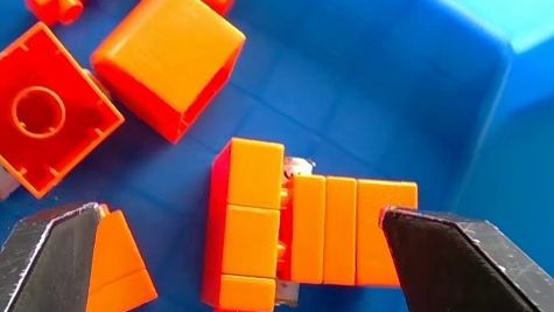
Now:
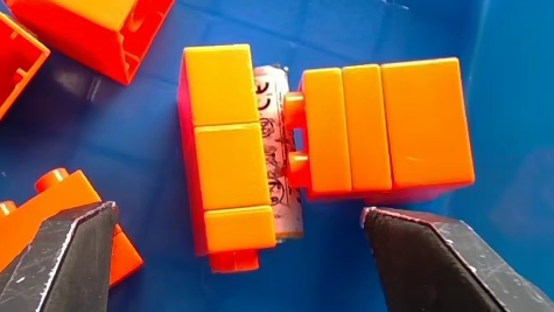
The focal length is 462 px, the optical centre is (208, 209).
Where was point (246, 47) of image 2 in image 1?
[281, 146]
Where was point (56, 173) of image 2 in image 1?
[98, 208]
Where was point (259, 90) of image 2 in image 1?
[282, 177]
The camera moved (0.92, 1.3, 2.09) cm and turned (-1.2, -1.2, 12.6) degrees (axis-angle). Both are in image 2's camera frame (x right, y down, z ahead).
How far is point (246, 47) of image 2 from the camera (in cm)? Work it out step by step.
Match in image 1: (281, 146)
Lens distortion: small
Corrected for the turn = (281, 146) rotated by (1.2, 1.2, -12.6) degrees = (274, 120)
Parallax in y = 120 − 47 = 73 px
Pixels from centre = 120 − 209 = -89 px
Depth = (focal length × move down − pixels from centre × move ahead) ÷ parallax = (462 × 1.3 − (-89) × 2.09) ÷ 73 = (600.6 − (-186.01)) ÷ 73 = 786.61 ÷ 73 = 10.8 cm
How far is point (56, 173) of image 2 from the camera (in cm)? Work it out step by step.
Match in image 1: (98, 208)
Lens distortion: small
Corrected for the turn = (98, 208) rotated by (1.2, 1.2, -12.6) degrees = (109, 221)
Parallax in x = 109 − 56 = 53 px
Pixels from centre = 109 − 208 = -99 px
Depth = (focal length × move right − pixels from centre × move ahead) ÷ parallax = (462 × 0.92 − (-99) × 2.09) ÷ 53 = (425.04 − (-206.91)) ÷ 53 = 631.95 ÷ 53 = 11.9 cm
